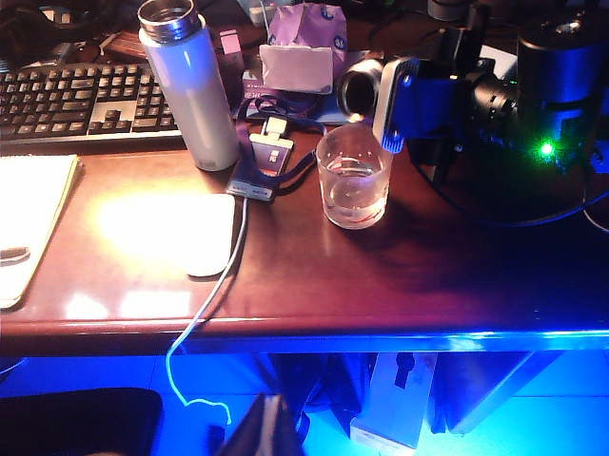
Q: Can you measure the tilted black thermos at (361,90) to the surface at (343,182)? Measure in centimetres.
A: 9
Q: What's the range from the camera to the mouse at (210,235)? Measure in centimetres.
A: 49
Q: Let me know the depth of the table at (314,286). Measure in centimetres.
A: 46
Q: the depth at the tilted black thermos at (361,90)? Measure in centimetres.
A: 40
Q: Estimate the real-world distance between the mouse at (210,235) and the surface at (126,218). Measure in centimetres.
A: 12
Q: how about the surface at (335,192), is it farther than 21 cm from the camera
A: Yep
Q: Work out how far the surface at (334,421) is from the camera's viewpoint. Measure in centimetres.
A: 118
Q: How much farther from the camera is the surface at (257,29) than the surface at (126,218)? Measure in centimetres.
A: 22
